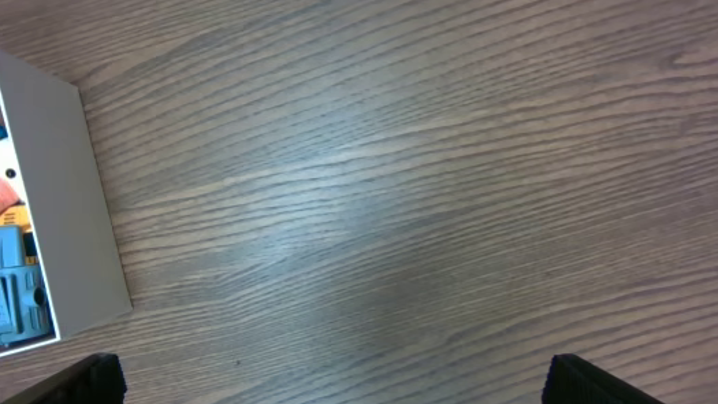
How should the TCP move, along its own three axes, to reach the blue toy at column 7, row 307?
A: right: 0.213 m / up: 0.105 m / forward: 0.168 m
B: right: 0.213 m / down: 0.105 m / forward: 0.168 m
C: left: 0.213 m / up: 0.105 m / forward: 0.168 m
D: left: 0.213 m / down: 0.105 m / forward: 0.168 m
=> D
